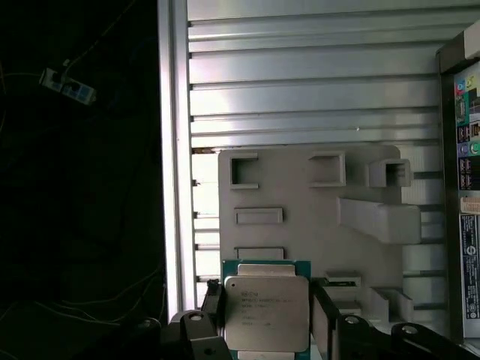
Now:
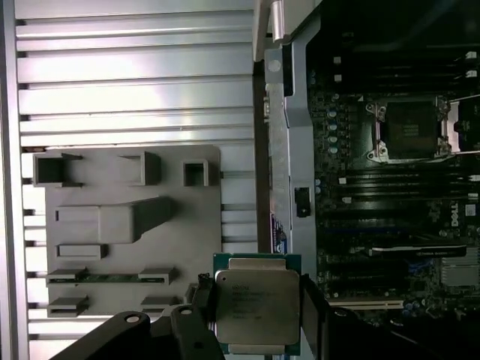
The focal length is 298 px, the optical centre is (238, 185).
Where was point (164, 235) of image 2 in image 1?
[343, 238]
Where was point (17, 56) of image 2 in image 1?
[188, 57]
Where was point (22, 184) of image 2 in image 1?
[192, 185]
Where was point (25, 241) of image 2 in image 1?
[195, 245]
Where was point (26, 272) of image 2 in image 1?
[195, 276]
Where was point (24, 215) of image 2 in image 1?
[193, 218]
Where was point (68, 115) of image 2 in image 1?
[240, 116]
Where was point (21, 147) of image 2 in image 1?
[191, 148]
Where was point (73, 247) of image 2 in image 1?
[254, 250]
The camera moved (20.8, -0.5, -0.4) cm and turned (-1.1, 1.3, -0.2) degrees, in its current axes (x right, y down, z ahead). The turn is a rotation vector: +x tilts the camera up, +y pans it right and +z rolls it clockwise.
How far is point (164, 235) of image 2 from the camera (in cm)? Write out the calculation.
Same point in image 1: (343, 238)
Lens distortion: small
With the camera's turn undone = (343, 238) rotated by (1.1, -1.3, 0.2) degrees = (335, 232)
Disparity in x = 335 − 164 = 171 px
Pixels from centre = 335 − 238 = 97 px
Depth = (focal length × move right − pixels from centre × move ahead) ÷ disparity = (298 × 20.8 − 97 × (-0.4)) ÷ 171 = (6198.4 − (-38.8)) ÷ 171 = 6237.2 ÷ 171 = 36.5 cm
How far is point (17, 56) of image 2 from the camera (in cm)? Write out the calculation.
Same point in image 1: (188, 57)
Lens distortion: small
With the camera's turn undone = (188, 57) rotated by (1.1, -1.3, 0.2) degrees = (181, 49)
Disparity in x = 181 − 17 = 164 px
Pixels from centre = 181 − 238 = -57 px
Depth = (focal length × move right − pixels from centre × move ahead) ÷ disparity = (298 × 20.8 − (-57) × (-0.4)) ÷ 164 = (6198.4 − 22.8) ÷ 164 = 6175.6 ÷ 164 = 37.7 cm
